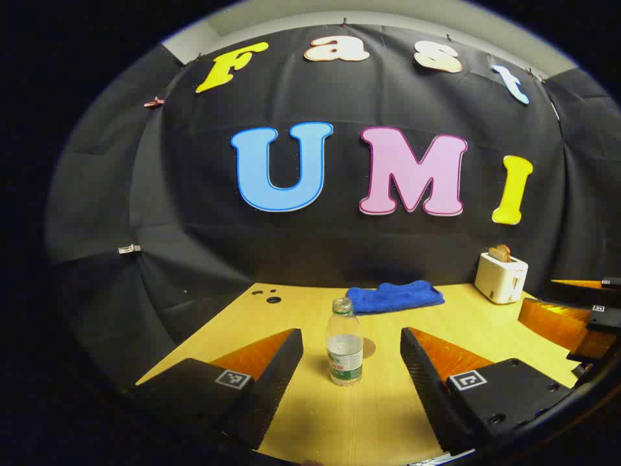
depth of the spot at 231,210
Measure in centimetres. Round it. Approximately 68 cm.
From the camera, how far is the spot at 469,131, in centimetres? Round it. Looks like 46 cm.
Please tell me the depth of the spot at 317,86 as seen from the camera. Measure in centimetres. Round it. It's about 53 cm away.
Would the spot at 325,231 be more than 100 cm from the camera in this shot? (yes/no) no
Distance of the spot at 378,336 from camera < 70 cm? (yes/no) yes
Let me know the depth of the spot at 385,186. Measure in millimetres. The camera is 566 mm from the spot at 385,186.
